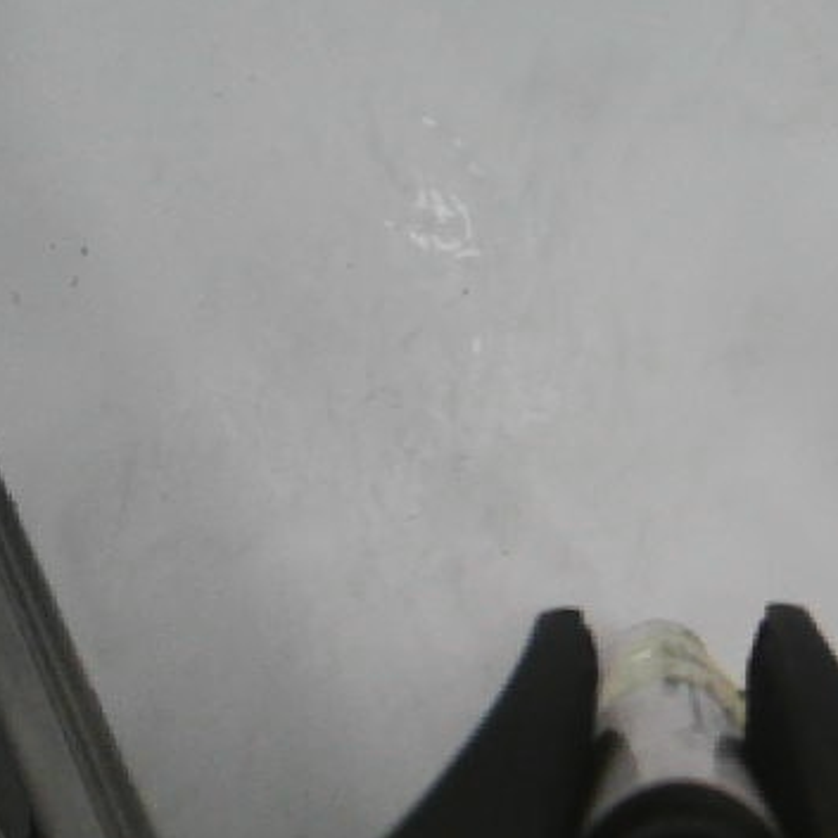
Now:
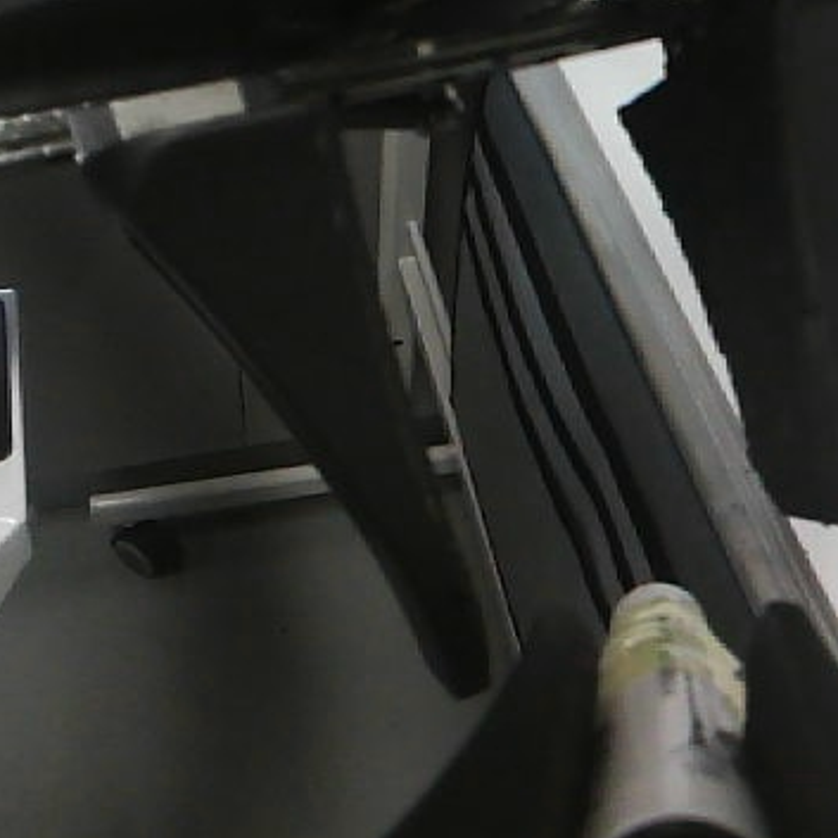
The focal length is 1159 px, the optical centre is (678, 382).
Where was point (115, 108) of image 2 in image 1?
moved
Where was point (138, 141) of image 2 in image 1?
moved
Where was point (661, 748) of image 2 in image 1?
moved
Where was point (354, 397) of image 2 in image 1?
moved
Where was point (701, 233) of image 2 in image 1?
moved
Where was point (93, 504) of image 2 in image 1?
out of view
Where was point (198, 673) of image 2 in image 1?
out of view
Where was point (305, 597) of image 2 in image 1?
out of view
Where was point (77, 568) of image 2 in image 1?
out of view
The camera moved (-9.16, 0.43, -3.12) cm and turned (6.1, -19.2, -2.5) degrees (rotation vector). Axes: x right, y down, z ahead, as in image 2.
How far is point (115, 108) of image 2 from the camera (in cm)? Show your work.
In image 1: it moved, so can't triangulate
Estimated depth ≈ 10.9 cm
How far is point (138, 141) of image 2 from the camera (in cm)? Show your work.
In image 1: it moved, so can't triangulate
Estimated depth ≈ 11.0 cm
